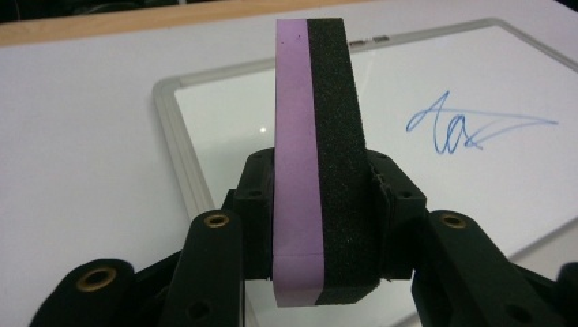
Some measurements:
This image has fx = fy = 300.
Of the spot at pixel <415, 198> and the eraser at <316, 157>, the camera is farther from the eraser at <316, 157>.
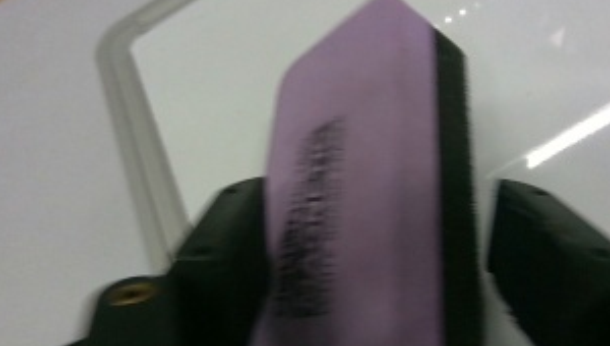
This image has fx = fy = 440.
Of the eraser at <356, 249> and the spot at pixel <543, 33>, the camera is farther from the spot at pixel <543, 33>.
